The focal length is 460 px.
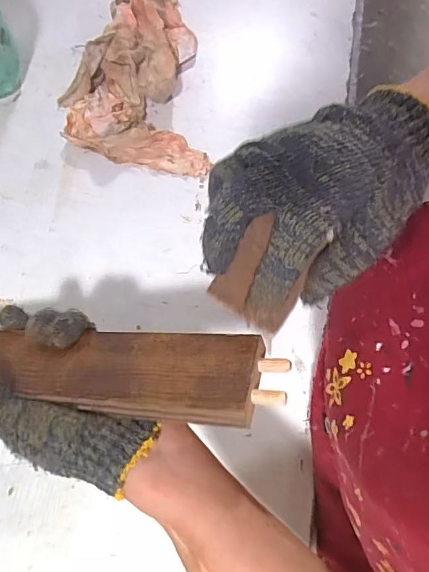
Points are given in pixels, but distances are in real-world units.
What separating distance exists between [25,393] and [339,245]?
0.214m

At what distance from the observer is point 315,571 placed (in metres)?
0.260

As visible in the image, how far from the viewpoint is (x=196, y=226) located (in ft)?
1.609

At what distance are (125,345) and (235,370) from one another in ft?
0.264

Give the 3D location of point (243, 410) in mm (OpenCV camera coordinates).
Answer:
(15, 65, 240)

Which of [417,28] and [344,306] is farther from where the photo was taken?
[417,28]

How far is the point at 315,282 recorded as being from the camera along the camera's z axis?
0.267 meters

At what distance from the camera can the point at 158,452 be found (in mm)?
276

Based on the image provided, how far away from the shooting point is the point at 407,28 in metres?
1.697

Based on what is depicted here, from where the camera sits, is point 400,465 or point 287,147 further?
point 287,147

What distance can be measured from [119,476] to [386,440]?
0.491 ft

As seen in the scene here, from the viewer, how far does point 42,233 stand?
0.491m

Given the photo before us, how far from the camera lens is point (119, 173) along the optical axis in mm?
510

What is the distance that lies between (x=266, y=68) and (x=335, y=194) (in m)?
0.394

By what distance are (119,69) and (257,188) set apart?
0.355 metres

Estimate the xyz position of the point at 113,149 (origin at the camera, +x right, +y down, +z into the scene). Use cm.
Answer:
(-11.4, -15.4, 50.9)

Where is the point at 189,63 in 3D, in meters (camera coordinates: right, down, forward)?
(-0.031, -0.270, 0.549)

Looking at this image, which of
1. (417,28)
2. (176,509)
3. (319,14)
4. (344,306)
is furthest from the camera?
(417,28)

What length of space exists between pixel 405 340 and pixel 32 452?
0.224 meters

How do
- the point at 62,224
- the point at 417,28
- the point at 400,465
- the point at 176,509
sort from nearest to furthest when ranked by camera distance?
the point at 400,465, the point at 176,509, the point at 62,224, the point at 417,28

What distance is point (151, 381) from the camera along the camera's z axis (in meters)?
0.270

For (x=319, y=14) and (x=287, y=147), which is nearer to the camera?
(x=287, y=147)

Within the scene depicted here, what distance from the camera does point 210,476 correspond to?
0.276 metres
